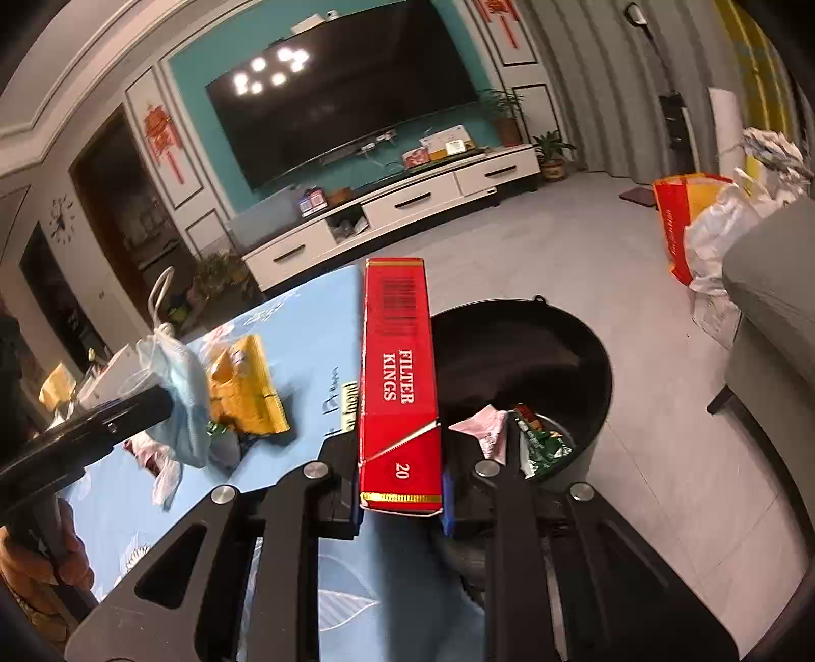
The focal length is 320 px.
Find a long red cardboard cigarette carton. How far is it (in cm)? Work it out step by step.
Pixel: (398, 372)
Opposite edges: (360, 388), (436, 386)
Apparent span = √((436 − 360)² + (388 − 386)²) = 76 px
True span ≈ 2.3 cm
Depth = focal length × true span / apparent span = 320 × 2.3 / 76 = 9.7 cm
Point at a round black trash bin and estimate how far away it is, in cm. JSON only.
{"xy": [571, 357], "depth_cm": 27.5}
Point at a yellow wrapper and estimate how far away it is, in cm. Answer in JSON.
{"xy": [250, 387], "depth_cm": 27.4}
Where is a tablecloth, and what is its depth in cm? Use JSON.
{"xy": [306, 326], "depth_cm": 47.1}
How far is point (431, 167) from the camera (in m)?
1.728
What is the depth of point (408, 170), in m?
1.821
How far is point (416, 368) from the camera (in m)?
0.096
